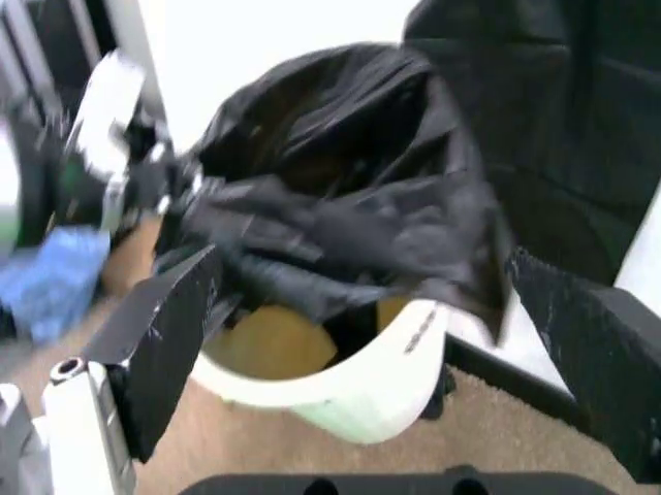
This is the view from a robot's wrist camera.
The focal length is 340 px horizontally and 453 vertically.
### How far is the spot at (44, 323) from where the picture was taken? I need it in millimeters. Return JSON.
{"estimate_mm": 680}

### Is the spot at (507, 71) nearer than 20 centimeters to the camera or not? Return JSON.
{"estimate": false}

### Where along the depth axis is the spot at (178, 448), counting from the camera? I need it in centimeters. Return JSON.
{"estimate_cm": 55.2}

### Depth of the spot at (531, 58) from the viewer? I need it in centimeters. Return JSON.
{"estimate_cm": 38.5}

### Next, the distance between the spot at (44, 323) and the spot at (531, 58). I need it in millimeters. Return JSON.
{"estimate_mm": 910}

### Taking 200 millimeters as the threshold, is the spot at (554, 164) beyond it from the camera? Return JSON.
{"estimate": true}

